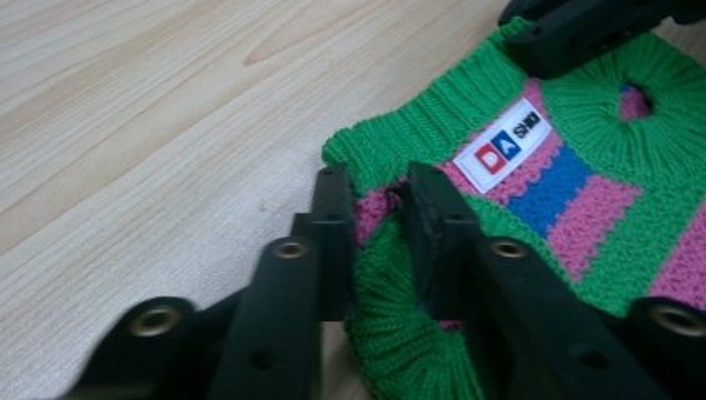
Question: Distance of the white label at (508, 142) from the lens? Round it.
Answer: 11 cm

